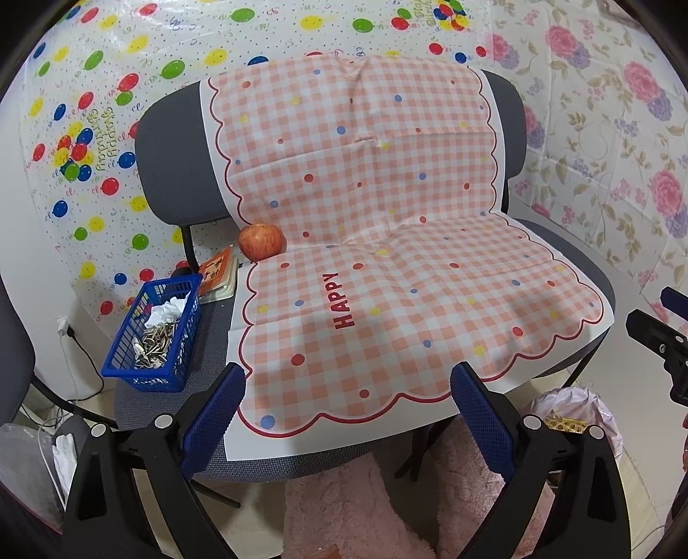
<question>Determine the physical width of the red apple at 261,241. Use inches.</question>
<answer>The real width of the red apple at 261,241 is roughly 3.1 in.</answer>
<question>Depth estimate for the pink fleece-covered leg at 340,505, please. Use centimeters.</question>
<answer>The range from the camera to the pink fleece-covered leg at 340,505 is 29.0 cm.</answer>
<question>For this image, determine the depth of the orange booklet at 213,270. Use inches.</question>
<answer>From the viewpoint of this photo, the orange booklet at 213,270 is 15.6 in away.</answer>
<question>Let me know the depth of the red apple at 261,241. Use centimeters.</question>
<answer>The estimated depth of the red apple at 261,241 from the camera is 42.6 cm.</answer>
